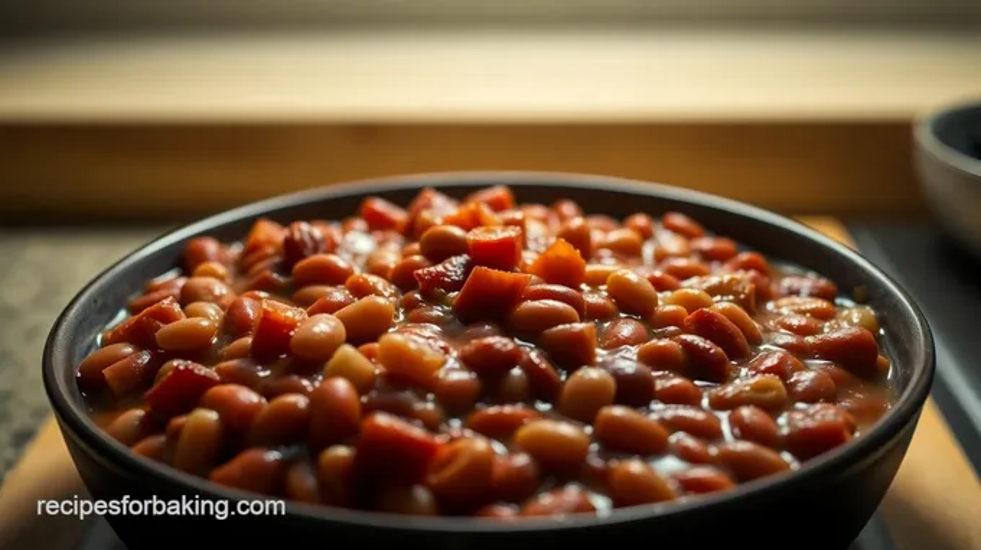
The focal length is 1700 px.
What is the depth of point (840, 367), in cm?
37.1
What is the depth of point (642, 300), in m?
0.376
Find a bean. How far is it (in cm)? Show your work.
Location: (749, 393)
Opposite edges: (709, 397), (785, 390)
Apparent size = sqrt((785 - 709)^2 + (397 - 390)^2) = 76 px
True size ≈ 1.6 cm
Depth = focal length * true size / apparent size = 1700 * 1.6 / 76 = 35.8 cm
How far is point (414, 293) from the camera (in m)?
0.379
